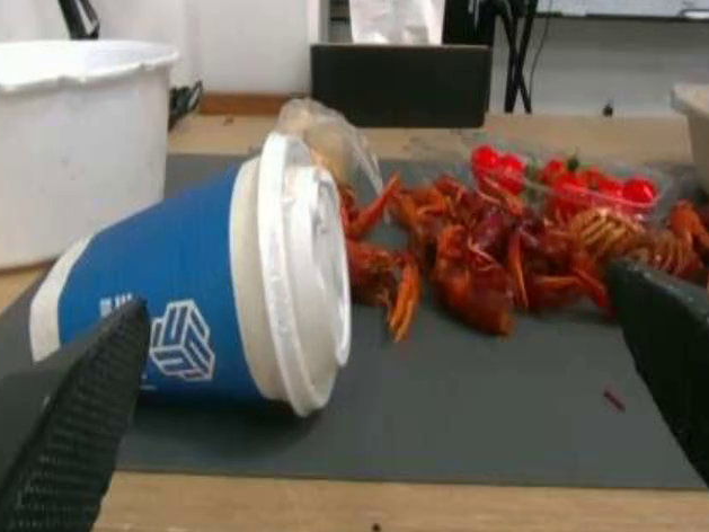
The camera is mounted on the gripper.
**Compare the depth of the surface at (538, 44) and the surface at (629, 409). Which is farther?**
The surface at (538, 44)

**Length of the straight line joining the surface at (319, 437) and the surface at (538, 44)? Roughly is fine.**
2.69 m

**distance from camera to the surface at (689, 161)? Roughly is fine.**
0.60 m

